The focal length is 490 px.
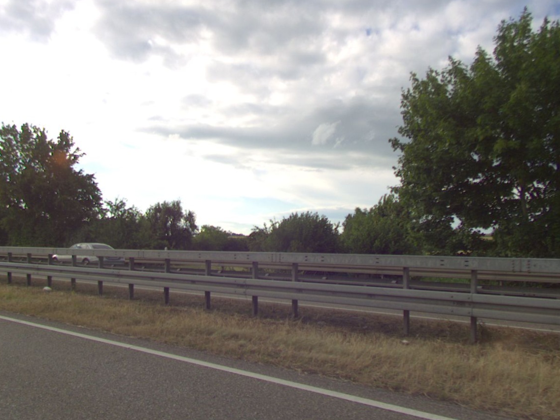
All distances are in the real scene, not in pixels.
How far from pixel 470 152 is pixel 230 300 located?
33.1 ft

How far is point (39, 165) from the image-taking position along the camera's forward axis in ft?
135

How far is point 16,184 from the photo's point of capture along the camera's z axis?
34.5 meters

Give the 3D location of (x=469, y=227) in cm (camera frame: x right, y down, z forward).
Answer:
(724, 70, 1997)

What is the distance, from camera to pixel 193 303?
1101 cm

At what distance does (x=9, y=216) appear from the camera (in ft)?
129

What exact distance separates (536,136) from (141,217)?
25.6 metres

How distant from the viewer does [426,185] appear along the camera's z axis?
1985 centimetres

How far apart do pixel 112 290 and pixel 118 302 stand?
7.59ft

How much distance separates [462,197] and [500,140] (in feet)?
12.2

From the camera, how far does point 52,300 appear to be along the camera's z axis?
1084 cm

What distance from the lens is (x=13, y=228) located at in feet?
135

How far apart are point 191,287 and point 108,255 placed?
11.0 ft

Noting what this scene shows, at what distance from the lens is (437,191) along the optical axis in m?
19.5

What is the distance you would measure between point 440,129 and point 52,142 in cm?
3379

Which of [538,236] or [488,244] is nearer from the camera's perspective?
[538,236]

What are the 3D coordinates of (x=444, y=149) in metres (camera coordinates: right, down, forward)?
(6.22, -2.23, 19.84)

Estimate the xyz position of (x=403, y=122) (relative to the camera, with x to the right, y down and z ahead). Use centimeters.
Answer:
(520, -361, 2200)

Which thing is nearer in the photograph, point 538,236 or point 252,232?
point 538,236

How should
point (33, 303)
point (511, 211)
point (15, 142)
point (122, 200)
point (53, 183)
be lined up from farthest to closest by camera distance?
point (15, 142)
point (53, 183)
point (122, 200)
point (511, 211)
point (33, 303)

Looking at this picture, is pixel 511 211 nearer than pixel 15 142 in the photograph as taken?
Yes

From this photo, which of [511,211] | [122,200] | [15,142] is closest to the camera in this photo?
[511,211]

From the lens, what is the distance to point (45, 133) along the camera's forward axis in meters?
39.7
